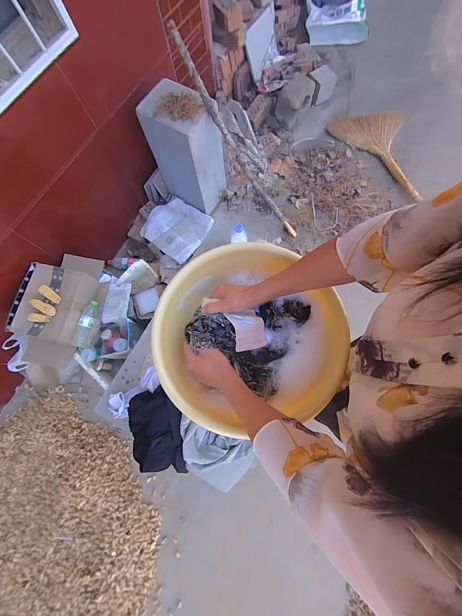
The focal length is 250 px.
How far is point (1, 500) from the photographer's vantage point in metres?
1.228

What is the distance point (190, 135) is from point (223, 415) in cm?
117.4

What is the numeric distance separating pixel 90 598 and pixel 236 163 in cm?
209.9

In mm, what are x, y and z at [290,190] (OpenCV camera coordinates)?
(403, -782, 1668)

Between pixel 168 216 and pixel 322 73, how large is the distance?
5.675 feet

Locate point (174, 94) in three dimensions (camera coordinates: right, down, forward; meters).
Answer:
(-0.243, -0.926, 1.096)

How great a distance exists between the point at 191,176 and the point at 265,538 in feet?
6.329

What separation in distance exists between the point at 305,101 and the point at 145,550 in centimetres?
289.4

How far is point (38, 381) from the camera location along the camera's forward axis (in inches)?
52.15

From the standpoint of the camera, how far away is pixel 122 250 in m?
1.545

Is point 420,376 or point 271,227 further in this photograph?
point 271,227

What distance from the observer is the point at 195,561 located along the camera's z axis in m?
1.110

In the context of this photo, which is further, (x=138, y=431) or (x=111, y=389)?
(x=111, y=389)

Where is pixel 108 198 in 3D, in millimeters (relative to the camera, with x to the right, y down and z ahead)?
(-710, -638, 1464)

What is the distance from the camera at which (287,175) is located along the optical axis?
173.9 cm

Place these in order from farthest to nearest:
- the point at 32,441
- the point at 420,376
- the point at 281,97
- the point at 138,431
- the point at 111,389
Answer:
the point at 281,97 → the point at 32,441 → the point at 111,389 → the point at 138,431 → the point at 420,376

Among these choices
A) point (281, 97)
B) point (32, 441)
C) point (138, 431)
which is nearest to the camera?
point (138, 431)

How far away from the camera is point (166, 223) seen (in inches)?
61.59

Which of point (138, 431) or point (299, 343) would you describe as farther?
point (138, 431)

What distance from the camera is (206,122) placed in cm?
111.9

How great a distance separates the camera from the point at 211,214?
5.410ft

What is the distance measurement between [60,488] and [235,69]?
2.717m

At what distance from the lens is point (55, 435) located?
4.165 feet
